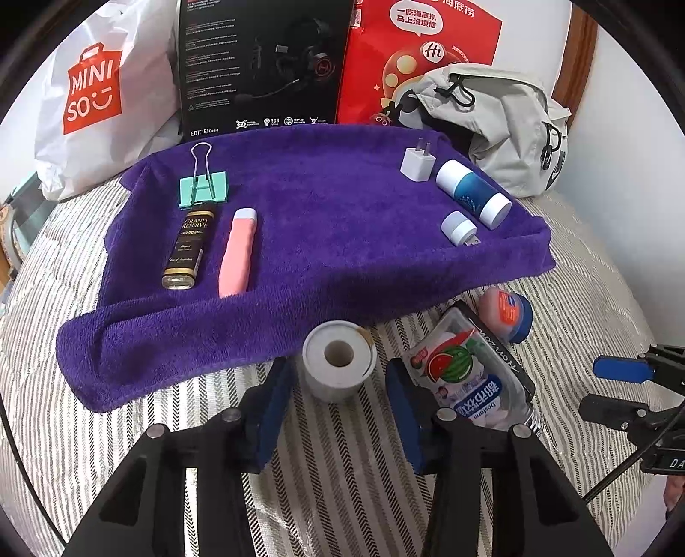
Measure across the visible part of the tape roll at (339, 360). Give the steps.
Real size ≈ 3.0 cm
Edges: (303, 365), (377, 357)
Size in pixels = √((377 - 303)² + (365 - 357)²) = 74 px
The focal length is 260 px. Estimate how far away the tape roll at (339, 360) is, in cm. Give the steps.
Distance from the camera = focal length · real size / size in pixels = 260 · 3.0 / 74 = 10.5 cm
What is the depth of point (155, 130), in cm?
21.7
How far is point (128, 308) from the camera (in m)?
0.094
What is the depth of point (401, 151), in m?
0.273
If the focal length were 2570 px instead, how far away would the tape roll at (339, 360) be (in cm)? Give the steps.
Distance from the camera = focal length · real size / size in pixels = 2570 · 3.0 / 74 = 104.2 cm
